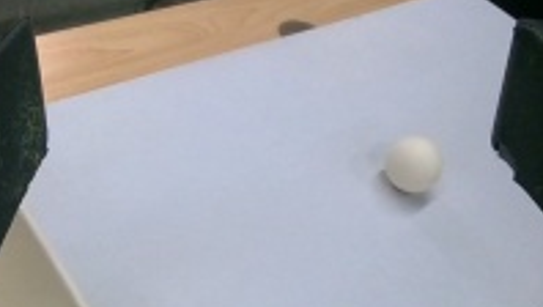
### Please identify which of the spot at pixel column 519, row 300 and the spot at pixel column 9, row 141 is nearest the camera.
the spot at pixel column 9, row 141

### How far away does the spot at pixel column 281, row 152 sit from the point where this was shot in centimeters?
44 cm

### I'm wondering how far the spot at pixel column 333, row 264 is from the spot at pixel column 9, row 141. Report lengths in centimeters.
31 cm

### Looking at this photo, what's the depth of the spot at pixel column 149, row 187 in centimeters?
38 cm

